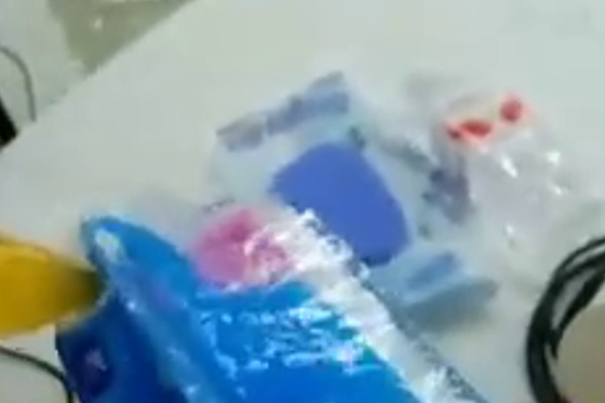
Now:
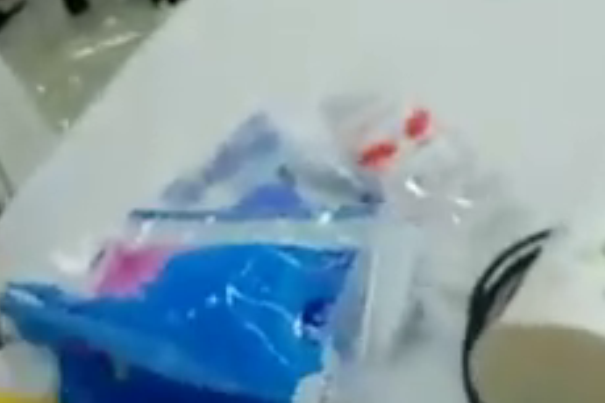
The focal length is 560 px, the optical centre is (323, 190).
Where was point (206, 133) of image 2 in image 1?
[268, 84]
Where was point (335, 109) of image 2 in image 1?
[420, 83]
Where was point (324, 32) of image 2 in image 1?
[400, 15]
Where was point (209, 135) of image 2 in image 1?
[271, 87]
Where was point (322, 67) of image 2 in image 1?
[396, 45]
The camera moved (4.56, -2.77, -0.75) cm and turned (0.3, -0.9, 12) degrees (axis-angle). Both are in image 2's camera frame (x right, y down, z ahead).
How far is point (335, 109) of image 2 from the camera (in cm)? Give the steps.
Same point in image 1: (420, 83)
Lens distortion: small
With the camera's turn undone = (420, 83) rotated by (-0.3, 0.9, -12) degrees = (405, 67)
Shift in x = 405 - 335 = 70 px
Pixels from centre = 405 - 323 = 82 px
Depth = (focal length * move right - pixels from centre * move ahead) / shift = (560 * 4.56 - 82 * (-0.75)) / 70 = (2553.6 - (-61.5)) / 70 = 2615.1 / 70 = 37.4 cm
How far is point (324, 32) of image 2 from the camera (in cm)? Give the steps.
Same point in image 1: (400, 15)
Lens distortion: too large to triangulate
Estimated depth ≈ 54.3 cm
